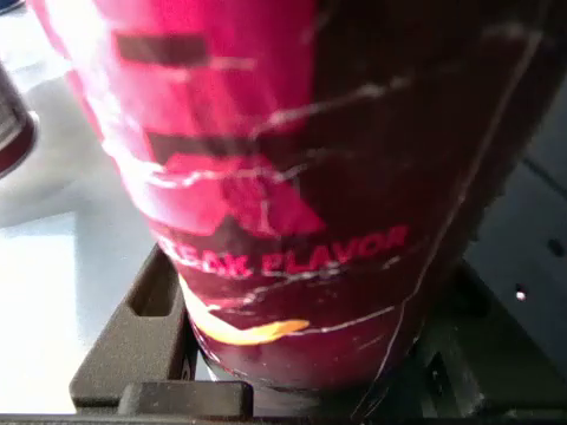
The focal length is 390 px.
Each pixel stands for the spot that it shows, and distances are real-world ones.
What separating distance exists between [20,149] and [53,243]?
5.1cm

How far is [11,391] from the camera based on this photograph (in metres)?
0.14

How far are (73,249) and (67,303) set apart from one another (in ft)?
0.10

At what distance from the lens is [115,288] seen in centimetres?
17.2

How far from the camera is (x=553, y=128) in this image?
106 millimetres

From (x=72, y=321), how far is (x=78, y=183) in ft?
0.30

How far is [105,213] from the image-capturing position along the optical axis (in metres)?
0.20

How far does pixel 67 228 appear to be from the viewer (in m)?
0.20

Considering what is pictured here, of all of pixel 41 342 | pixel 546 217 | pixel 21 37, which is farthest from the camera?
pixel 21 37

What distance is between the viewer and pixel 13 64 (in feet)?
1.07

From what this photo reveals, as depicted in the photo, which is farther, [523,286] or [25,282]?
[25,282]

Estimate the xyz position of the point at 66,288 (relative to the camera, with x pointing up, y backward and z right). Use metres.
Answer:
(-0.035, -0.174, -0.100)

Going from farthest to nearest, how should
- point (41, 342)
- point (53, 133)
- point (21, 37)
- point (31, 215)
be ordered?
point (21, 37) → point (53, 133) → point (31, 215) → point (41, 342)

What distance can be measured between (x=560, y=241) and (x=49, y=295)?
7.84 inches

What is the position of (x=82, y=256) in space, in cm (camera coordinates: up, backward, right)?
(-2.2, -18.5, -9.9)

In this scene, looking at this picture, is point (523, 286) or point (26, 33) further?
point (26, 33)

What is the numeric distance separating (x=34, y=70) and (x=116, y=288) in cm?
25.0

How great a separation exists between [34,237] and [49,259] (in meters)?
0.02

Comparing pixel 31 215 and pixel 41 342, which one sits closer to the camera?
pixel 41 342

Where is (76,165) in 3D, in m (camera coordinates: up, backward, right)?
(0.029, -0.231, -0.127)

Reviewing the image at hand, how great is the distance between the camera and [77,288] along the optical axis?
0.568ft

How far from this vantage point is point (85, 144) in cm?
24.5

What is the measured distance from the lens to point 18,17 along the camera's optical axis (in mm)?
392
